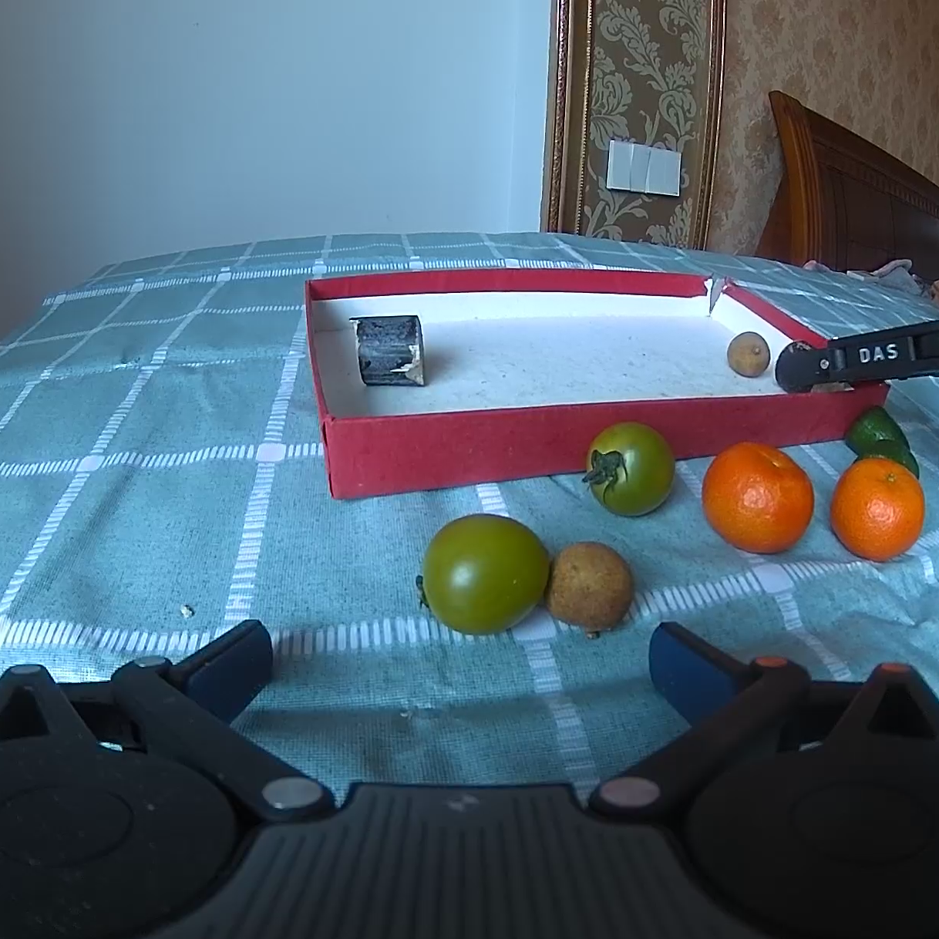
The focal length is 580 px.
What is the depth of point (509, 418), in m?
0.20
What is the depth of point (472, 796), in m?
0.06
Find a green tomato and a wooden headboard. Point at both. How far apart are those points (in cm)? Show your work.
Green tomato: pixel (485, 565), depth ~ 15.1 cm
Wooden headboard: pixel (853, 206), depth ~ 110.1 cm
Difference in the image plane ~ 125.7 cm
Depth difference = 110.1 - 15.1 = 95.0 cm
Distance = sqrt(difference in the image plane**2 + depth difference**2) = sqrt(125.7**2 + 95.0**2) = 157.6 cm
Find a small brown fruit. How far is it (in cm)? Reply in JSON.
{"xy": [746, 353], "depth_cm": 32.2}
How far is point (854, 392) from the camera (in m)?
0.25
